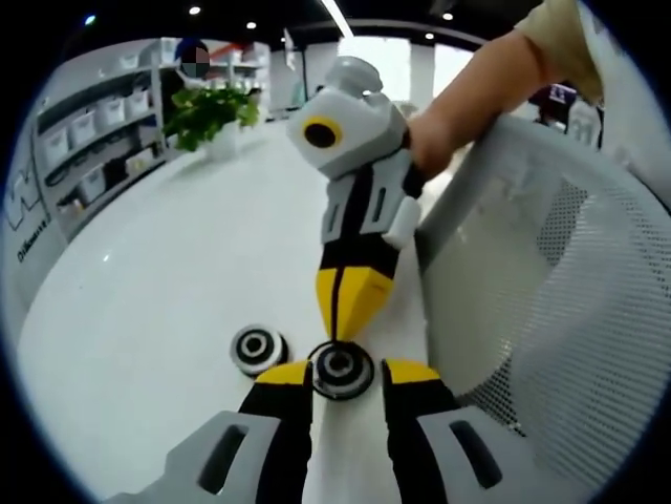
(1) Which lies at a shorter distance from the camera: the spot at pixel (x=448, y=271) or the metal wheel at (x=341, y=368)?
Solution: The metal wheel at (x=341, y=368).
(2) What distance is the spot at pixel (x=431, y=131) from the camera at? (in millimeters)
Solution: 169 millimeters.
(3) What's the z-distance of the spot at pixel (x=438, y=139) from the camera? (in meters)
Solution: 0.170 meters.
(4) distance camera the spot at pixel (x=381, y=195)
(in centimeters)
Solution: 14.0 centimeters.
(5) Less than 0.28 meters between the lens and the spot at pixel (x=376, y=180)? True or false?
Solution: True.
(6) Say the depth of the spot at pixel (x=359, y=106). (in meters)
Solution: 0.115 meters.
